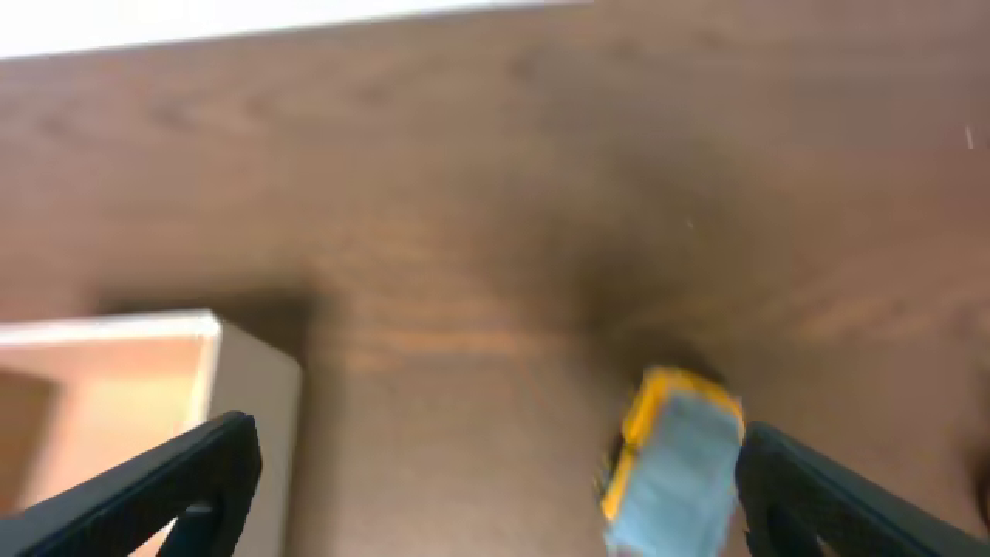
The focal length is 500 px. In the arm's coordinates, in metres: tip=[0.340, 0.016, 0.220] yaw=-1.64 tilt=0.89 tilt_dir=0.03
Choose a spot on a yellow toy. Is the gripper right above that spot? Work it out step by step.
Yellow toy: pixel (673, 463)
Spot straight below the gripper: (537, 503)
Offset right in the image ≈ 0.068 m
Offset up in the image ≈ 0.016 m
Image right, in the arm's axes = (cos(yaw), sin(yaw)) = (cos(-1.64), sin(-1.64)) = (-0.069, -0.998)
Image up, in the arm's axes = (-sin(yaw), cos(yaw)) = (0.998, -0.069)
Move = offset right * image right + offset up * image up = 0.068 * (-0.069, -0.998) + 0.016 * (0.998, -0.069) = (0.011, -0.069) m
Goal = tip + move = (0.340, 0.016) + (0.011, -0.069) = (0.351, -0.053) m
Distance to move = sqrt(0.011^2 + (-0.069)^2) = 0.070 m
Lined up (within 0.02 m)? 0.070 >= 0.02, so no
